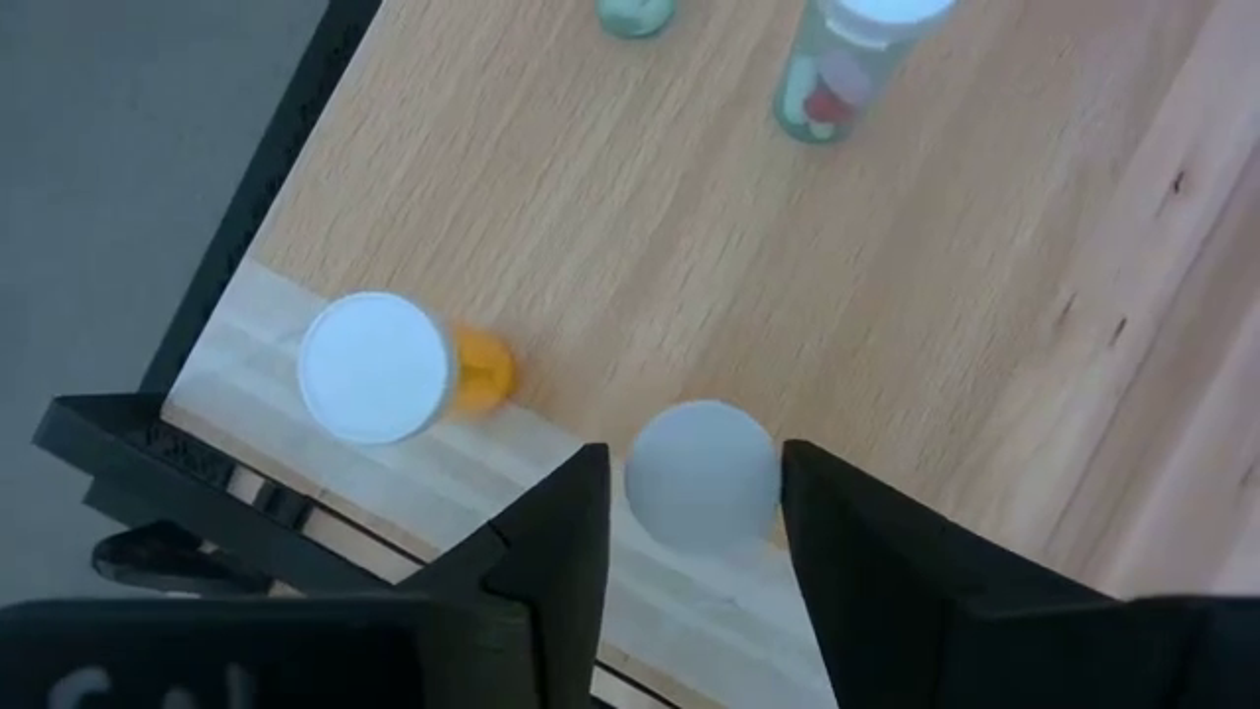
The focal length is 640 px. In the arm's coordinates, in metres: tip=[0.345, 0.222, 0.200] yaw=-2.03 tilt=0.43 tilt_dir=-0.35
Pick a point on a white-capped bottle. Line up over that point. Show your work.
White-capped bottle: pixel (701, 473)
Going straight down, the gripper lands at: (695, 471)
Gap right in the picture ≈ 0.001 m
Gap up in the picture ≈ 0.000 m
Picture right, in the arm's axes = (cos(yaw), sin(yaw)) = (cos(-2.03), sin(-2.03)) = (-0.443, -0.896)
Picture up, in the arm's axes = (-sin(yaw), cos(yaw)) = (0.896, -0.443)
Move = gap right × picture right + gap up × picture up = 0.001 × (-0.443, -0.896) + 0.000 × (0.896, -0.443) = (0.000, -0.001) m
Goal = tip + move = (0.345, 0.222) + (0.000, -0.001) = (0.345, 0.221) m
Distance to move = √(0.000² + (-0.001)²) = 0.001 m
Lined up before the move (within 0.02 m)? 0.001 < 0.02, so yes
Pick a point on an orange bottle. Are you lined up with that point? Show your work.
Orange bottle: pixel (394, 369)
Going straight down, the gripper lands at: (695, 471)
Gap right in the picture ≈ -0.050 m
Gap up in the picture ≈ 0.017 m
Picture right, in the arm's axes = (cos(yaw), sin(yaw)) = (cos(-2.03), sin(-2.03)) = (-0.443, -0.896)
Picture up, in the arm's axes = (-sin(yaw), cos(yaw)) = (0.896, -0.443)
Move = gap right × picture right + gap up × picture up = -0.050 × (-0.443, -0.896) + 0.017 × (0.896, -0.443) = (0.037, 0.037) m
Goal = tip + move = (0.345, 0.222) + (0.037, 0.037) = (0.382, 0.259) m
Distance to move = √(0.037² + 0.037²) = 0.052 m
Lined up (within 0.02 m)? 0.052 ≥ 0.02, so no
